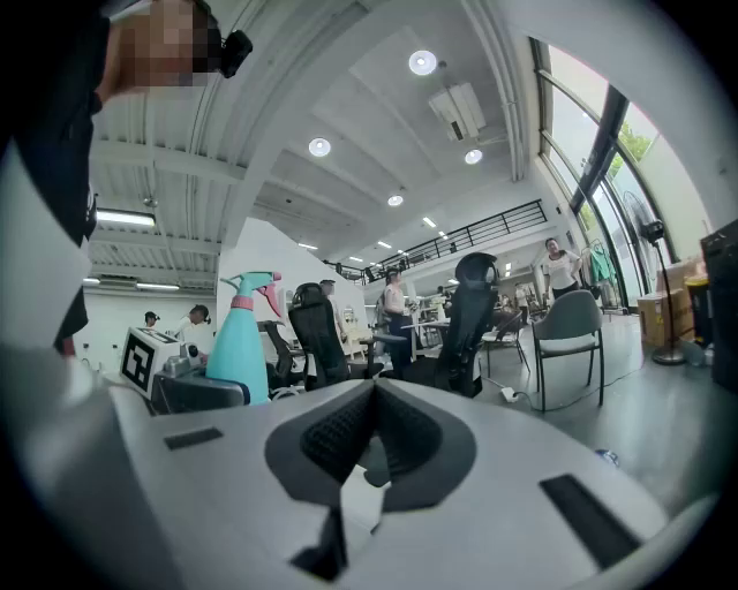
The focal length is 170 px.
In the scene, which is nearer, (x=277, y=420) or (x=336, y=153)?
(x=277, y=420)

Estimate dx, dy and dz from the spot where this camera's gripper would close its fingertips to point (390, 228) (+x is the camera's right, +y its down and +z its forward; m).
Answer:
(0.512, -2.174, 5.356)

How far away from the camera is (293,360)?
1.548 meters

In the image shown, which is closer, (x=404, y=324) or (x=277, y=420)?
(x=277, y=420)

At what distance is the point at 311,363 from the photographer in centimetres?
115.3

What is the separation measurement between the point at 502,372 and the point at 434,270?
4198 mm

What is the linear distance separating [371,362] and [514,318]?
1502 mm

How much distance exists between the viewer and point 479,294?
75.5 cm

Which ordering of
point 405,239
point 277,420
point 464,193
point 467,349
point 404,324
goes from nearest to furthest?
point 277,420 → point 467,349 → point 404,324 → point 464,193 → point 405,239

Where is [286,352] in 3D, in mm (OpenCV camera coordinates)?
(-862, 571, 1551)

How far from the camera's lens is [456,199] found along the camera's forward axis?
182.44 inches

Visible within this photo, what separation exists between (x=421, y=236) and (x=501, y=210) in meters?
2.706

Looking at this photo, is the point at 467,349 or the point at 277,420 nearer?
the point at 277,420

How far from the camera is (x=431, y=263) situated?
17.863 ft

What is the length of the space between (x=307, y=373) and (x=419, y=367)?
2.597 ft

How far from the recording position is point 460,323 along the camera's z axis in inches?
28.93

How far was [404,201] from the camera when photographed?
16.328 feet

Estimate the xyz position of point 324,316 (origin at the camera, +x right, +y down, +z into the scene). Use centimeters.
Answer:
(-33.0, 14.9, 111.4)

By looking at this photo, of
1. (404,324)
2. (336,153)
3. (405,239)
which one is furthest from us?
(405,239)

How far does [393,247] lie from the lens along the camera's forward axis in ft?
20.997

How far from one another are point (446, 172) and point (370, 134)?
2.333 metres

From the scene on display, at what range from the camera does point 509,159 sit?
3.327 m

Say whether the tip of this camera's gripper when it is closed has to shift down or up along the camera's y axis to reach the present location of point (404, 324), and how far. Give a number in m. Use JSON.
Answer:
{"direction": "down", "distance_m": 0.329}

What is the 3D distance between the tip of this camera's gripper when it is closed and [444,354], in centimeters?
81.2

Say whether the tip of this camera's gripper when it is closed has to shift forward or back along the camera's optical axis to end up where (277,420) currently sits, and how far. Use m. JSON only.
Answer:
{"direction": "back", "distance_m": 0.050}

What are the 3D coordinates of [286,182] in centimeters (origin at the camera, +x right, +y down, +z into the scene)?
(-206.3, -260.2, 341.7)

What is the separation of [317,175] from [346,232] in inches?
91.90
